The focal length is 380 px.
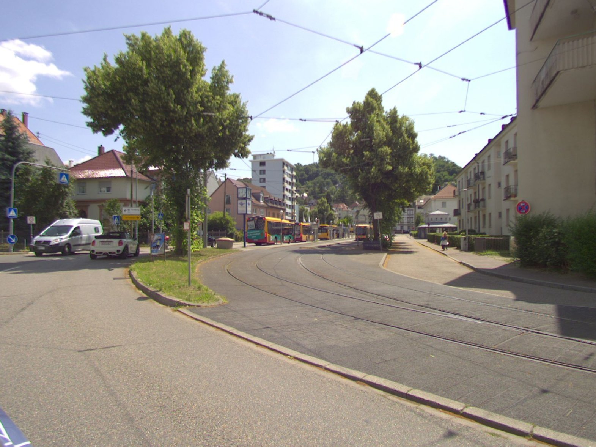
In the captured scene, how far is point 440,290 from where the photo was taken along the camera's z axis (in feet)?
32.3

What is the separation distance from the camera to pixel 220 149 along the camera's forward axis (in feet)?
79.3

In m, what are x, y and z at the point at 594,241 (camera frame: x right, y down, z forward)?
(9.16, 0.55, 11.86)

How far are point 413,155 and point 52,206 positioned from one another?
33.9 meters

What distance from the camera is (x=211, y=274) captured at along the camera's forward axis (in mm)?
13325

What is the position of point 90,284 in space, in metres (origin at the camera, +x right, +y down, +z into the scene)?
(-5.57, 1.60, 10.09)

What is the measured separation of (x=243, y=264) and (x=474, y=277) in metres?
9.85

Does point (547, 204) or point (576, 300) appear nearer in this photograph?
point (576, 300)

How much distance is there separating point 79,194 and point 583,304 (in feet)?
150

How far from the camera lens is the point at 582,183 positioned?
15978mm

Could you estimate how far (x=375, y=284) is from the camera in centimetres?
1099

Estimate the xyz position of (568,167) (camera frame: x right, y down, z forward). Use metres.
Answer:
(11.46, -2.29, 16.26)

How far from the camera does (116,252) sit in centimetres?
1849

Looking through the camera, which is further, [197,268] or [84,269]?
[197,268]

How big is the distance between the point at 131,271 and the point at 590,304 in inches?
479

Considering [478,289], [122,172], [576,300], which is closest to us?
[576,300]

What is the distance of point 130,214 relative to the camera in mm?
35973

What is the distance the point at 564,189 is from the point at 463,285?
8934 millimetres

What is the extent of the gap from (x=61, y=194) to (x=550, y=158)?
38683 mm

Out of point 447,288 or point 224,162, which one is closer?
point 447,288

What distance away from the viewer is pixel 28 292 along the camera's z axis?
8816mm

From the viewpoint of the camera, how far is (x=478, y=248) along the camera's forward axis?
26.3 meters

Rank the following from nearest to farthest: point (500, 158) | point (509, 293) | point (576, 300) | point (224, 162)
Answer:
point (576, 300)
point (509, 293)
point (224, 162)
point (500, 158)
